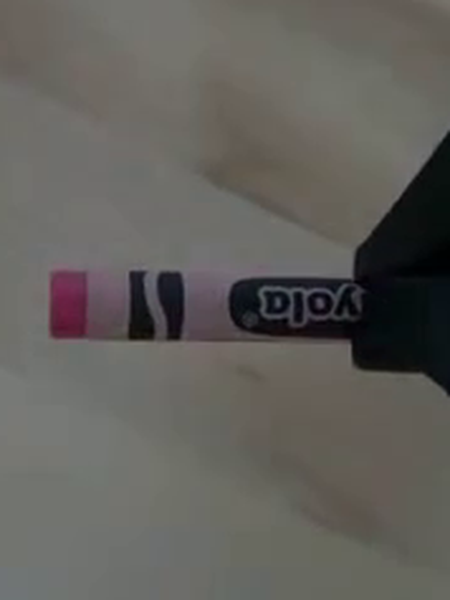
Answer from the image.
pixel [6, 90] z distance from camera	15.7 centimetres
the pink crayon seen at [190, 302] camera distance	10.1 centimetres
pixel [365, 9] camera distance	15.8 centimetres
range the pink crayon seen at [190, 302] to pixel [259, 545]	5.5 centimetres
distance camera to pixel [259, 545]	13.7 centimetres
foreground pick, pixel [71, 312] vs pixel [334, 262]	pixel [71, 312]
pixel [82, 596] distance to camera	13.6 centimetres
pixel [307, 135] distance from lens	15.3 centimetres
